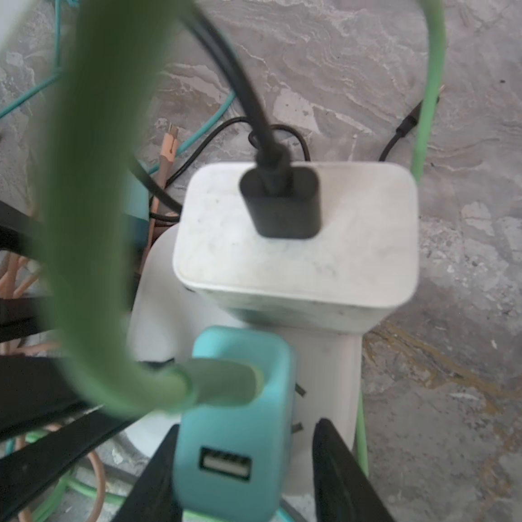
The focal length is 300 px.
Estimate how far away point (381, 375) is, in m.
0.135
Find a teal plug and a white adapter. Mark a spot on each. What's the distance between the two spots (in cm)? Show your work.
Teal plug: pixel (211, 472), depth ≈ 6.5 cm
White adapter: pixel (332, 281), depth ≈ 6.8 cm
Gap in the image plane ≈ 4.6 cm
Depth gap = 6.8 - 6.5 = 0.3 cm
Straight-line distance = √(gap in the image plane² + depth gap²) = √(4.6² + 0.3²) = 4.6 cm
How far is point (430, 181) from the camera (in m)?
0.153
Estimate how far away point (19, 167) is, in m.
0.224
